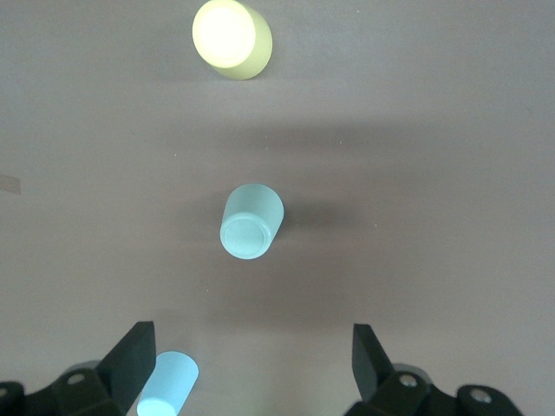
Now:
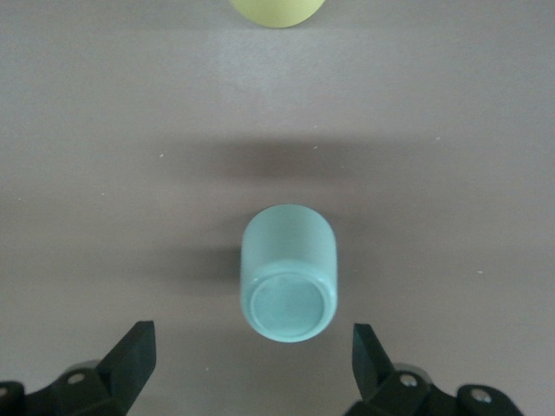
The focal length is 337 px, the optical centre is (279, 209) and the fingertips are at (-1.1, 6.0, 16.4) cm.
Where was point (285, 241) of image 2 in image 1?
[247, 203]
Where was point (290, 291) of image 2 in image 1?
[245, 229]
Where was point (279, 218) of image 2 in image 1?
[247, 191]
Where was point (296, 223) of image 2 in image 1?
[255, 194]
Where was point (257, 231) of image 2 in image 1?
[233, 197]
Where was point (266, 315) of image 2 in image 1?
[232, 242]
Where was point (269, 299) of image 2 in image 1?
[233, 233]
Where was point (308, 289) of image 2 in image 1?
[255, 228]
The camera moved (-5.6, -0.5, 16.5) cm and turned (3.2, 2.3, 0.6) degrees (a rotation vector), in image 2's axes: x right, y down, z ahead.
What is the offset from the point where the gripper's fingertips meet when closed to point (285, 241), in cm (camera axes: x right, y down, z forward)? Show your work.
Match in image 1: (247, 203)
Lens distortion: small
With the camera's turn undone = (247, 203) rotated by (-3.2, -2.3, -0.6) degrees = (233, 222)
Disparity in x = 233 − 285 = -52 px
Pixels from centre = 233 − 279 = -46 px
Depth = (focal length × move right − pixels from centre × move ahead) / disparity = (337 × (-5.6) − (-46) × 16.5) / (-52) = (-1887.2 − (-759)) / (-52) = -1128.2 / (-52) = 21.7 cm
Right of the camera = (x − centre x) × depth / focal length = (285 − 279) × 21.7 / 337 = 0.4 cm
Down from the camera = (y − centre y) × depth / focal length = (241 − 209) × 21.7 / 337 = 2.1 cm
From the fingertips = (right, down, depth) − fingertips = (0.4, 2.1, 21.7) − (-1.1, 6.0, 16.4) = (1.5, -3.9, 5.3) cm
Would the fingertips close on that exact spot? no
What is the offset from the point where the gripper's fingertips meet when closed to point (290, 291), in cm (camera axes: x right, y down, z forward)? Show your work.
Match in image 1: (245, 229)
Lens distortion: small
With the camera's turn undone = (245, 229) rotated by (-3.2, -2.3, -0.6) degrees = (231, 249)
Disparity in x = 231 − 290 = -59 px
Pixels from centre = 231 − 279 = -48 px
Depth = (focal length × move right − pixels from centre × move ahead) / disparity = (337 × (-5.6) − (-48) × 16.5) / (-59) = (-1887.2 − (-792)) / (-59) = -1095.2 / (-59) = 18.6 cm
Right of the camera = (x − centre x) × depth / focal length = (290 − 279) × 18.6 / 337 = 0.6 cm
Down from the camera = (y − centre y) × depth / focal length = (291 − 209) × 18.6 / 337 = 4.5 cm
From the fingertips = (right, down, depth) − fingertips = (0.6, 4.5, 18.6) − (-1.1, 6.0, 16.4) = (1.7, -1.5, 2.2) cm
Would the fingertips close on that exact spot? no
